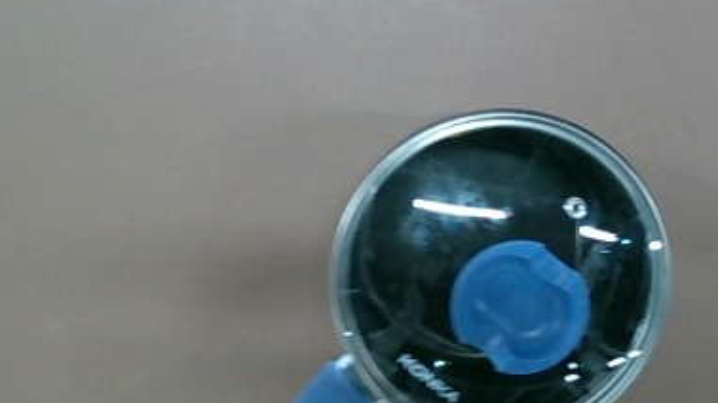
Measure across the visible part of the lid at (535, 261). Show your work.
Real span ≈ 17.1 cm
Edges: (344, 341), (656, 211)
Span in the image = √((656 − 344)² + (341 − 211)²) = 338 px
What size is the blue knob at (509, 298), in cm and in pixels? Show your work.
Real span ≈ 6.3 cm
Edges: (466, 264), (573, 349)
Span in the image = √((573 − 466)² + (349 − 264)²) = 137 px
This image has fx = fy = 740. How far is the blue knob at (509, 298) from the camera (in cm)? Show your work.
Depth = focal length × real span ÷ span in the image = 740 × 6.3 ÷ 137 = 34.0 cm
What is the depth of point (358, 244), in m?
0.374
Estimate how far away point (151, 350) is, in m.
0.458
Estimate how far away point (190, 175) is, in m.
0.447
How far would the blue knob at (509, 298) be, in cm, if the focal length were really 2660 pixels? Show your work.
Depth = focal length × real span ÷ span in the image = 2660 × 6.3 ÷ 137 = 122.3 cm
